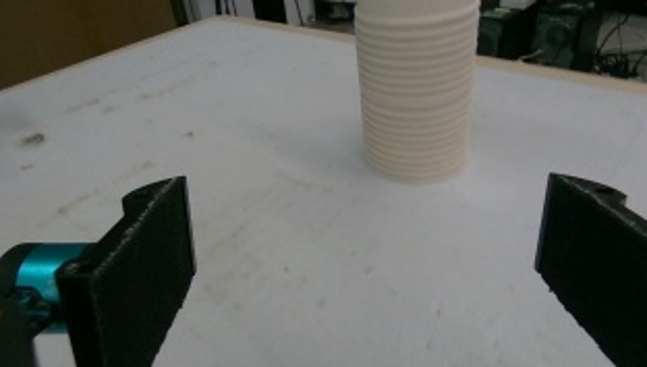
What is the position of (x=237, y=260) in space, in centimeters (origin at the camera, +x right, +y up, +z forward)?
(-4.9, -4.3, 25.4)

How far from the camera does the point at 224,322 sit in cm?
21.9

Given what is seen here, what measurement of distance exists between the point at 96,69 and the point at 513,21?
4.510 ft

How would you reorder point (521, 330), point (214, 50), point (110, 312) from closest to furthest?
1. point (110, 312)
2. point (521, 330)
3. point (214, 50)

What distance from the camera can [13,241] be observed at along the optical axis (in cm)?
29.0

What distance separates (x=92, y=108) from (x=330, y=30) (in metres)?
2.497

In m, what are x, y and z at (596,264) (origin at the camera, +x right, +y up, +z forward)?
(0.050, -0.015, 0.083)

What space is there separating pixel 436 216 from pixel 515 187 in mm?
57

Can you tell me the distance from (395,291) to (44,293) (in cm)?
17.5

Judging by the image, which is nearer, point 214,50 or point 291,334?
point 291,334

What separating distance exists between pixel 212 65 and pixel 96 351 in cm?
49.8

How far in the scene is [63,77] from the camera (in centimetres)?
54.9

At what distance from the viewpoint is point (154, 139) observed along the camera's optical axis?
15.25 inches

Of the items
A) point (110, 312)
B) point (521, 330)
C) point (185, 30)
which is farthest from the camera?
point (185, 30)

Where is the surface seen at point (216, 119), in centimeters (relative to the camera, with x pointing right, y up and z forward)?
(-9.7, 5.8, 40.7)

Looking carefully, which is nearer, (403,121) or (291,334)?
(291,334)

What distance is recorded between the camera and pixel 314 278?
23.6 cm

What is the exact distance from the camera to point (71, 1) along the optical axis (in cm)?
173.4

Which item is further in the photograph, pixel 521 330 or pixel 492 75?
pixel 492 75

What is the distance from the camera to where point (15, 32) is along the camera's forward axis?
64.41 inches

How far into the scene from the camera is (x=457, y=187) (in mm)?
286

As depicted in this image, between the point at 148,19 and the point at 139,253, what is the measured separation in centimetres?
217.8

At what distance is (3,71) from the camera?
164.9 cm
